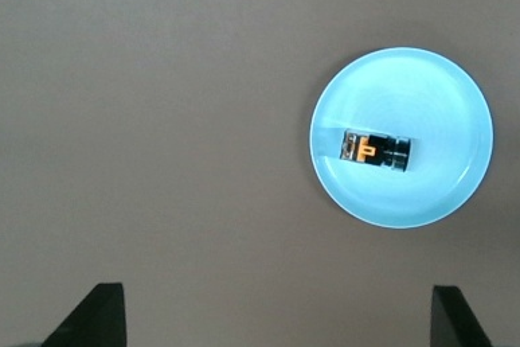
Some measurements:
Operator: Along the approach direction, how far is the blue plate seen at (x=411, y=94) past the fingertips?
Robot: approximately 38.4 centimetres
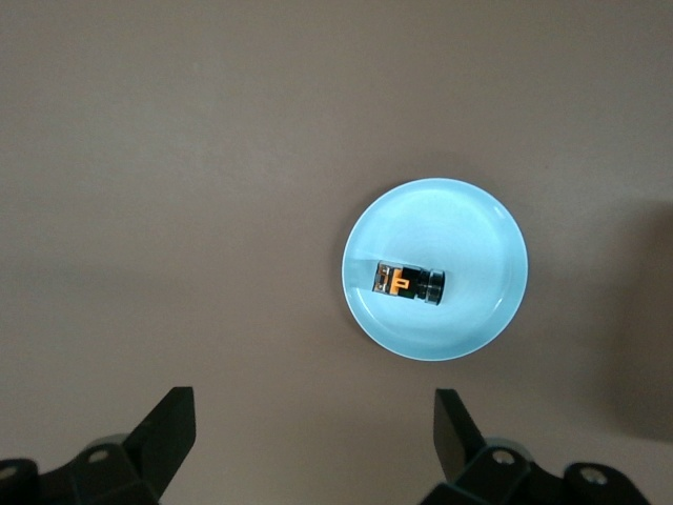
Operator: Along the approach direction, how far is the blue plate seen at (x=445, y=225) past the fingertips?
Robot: approximately 26.2 centimetres
